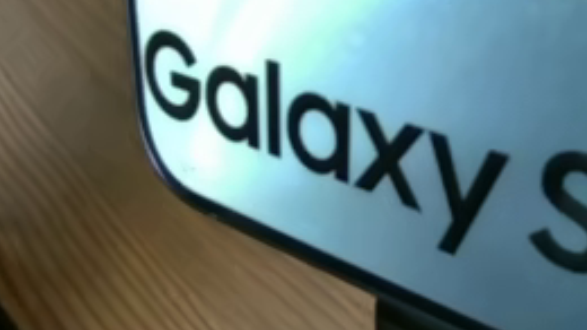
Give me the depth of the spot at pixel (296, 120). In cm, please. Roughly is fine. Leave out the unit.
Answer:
7
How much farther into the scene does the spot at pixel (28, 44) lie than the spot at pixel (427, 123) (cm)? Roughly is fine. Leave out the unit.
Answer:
37
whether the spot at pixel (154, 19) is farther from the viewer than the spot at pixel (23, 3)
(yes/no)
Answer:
no
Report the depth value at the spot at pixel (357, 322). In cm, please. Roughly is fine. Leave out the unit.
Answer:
31
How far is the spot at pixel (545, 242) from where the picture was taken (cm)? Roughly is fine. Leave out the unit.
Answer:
5
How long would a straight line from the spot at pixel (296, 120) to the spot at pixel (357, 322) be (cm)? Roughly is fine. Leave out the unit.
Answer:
26
